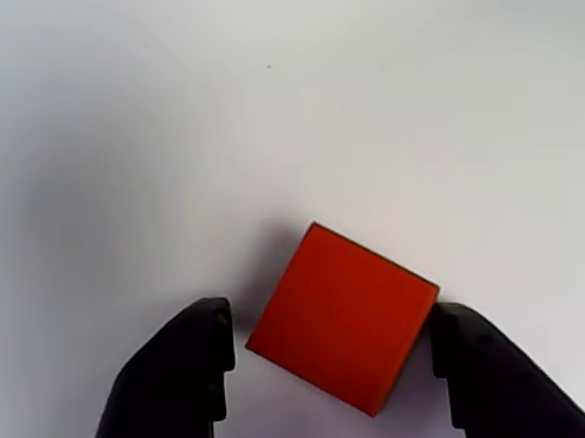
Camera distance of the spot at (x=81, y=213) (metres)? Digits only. 0.128
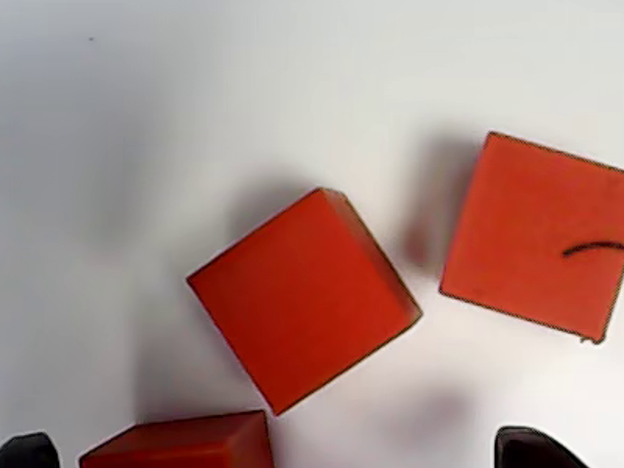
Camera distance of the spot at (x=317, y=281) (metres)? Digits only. 0.113
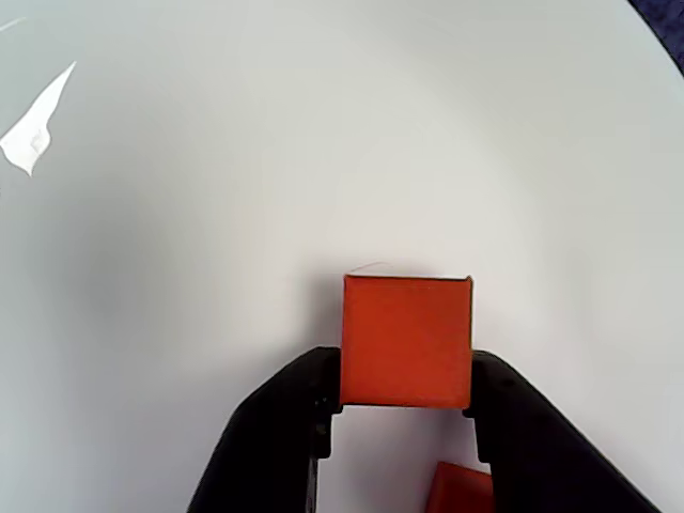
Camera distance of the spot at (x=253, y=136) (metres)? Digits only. 0.127
